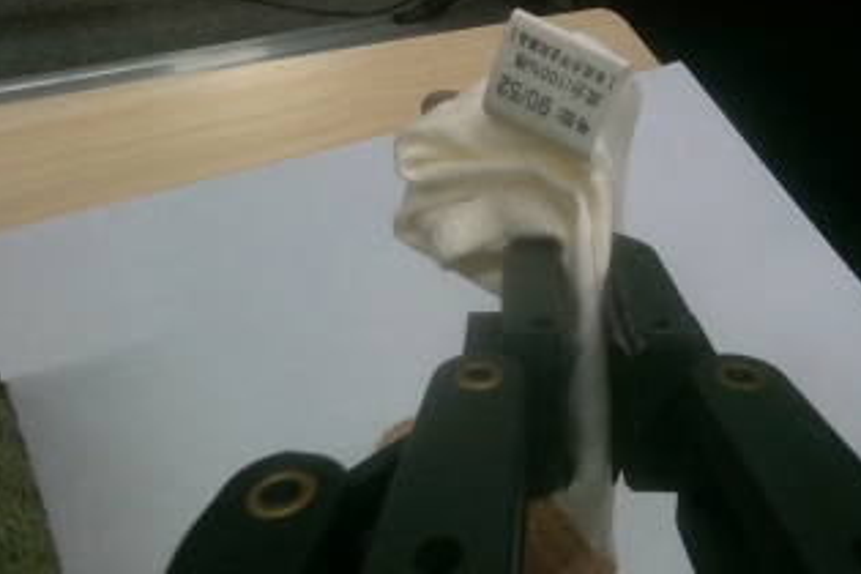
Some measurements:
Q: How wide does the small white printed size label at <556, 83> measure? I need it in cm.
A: 2.3 cm
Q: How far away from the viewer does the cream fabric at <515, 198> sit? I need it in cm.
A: 10.9 cm
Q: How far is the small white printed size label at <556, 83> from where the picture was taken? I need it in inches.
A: 4.0 in
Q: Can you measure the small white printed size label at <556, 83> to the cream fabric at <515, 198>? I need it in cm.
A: 2.2 cm
